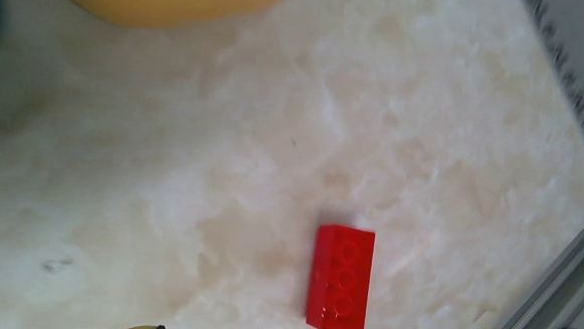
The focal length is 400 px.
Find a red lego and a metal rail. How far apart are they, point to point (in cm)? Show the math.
Red lego: pixel (340, 277), depth ≈ 24.3 cm
Metal rail: pixel (563, 290), depth ≈ 36.6 cm
Gap in the image plane ≈ 21.9 cm
Depth gap = 36.6 - 24.3 = 12.3 cm
Straight-line distance = sqrt(gap in the image plane^2 + depth gap^2) = sqrt(21.9^2 + 12.3^2) = 25.1 cm
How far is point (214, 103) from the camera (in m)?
0.240
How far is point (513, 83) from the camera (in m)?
0.359
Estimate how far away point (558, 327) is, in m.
0.357
